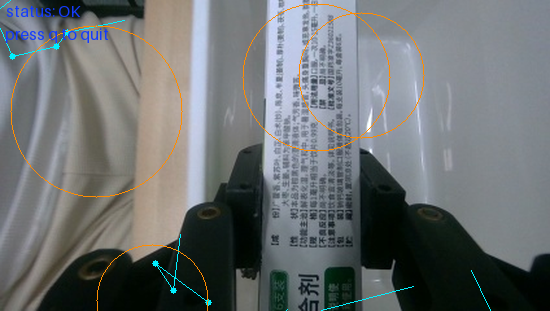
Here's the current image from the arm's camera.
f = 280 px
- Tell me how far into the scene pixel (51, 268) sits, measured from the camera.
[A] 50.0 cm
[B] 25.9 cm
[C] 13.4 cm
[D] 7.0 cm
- [B]
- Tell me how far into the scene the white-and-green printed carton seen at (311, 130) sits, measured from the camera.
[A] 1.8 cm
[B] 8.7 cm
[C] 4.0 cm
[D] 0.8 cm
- [B]
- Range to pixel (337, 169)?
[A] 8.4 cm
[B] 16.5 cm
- [A]
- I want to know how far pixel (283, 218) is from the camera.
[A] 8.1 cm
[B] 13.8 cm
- [A]
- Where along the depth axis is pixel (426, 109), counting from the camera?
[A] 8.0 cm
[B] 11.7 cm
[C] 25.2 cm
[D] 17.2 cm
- [C]
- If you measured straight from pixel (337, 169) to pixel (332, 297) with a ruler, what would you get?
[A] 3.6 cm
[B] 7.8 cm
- [A]
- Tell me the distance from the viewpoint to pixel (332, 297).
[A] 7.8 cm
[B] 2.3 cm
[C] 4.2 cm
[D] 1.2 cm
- [A]
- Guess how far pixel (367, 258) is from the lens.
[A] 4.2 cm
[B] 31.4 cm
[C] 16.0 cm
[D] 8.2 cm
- [D]
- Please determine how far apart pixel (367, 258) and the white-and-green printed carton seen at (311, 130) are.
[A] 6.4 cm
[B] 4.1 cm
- [B]
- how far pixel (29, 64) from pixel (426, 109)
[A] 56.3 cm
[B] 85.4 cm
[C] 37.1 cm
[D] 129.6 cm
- [C]
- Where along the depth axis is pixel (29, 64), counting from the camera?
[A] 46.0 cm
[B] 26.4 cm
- [B]
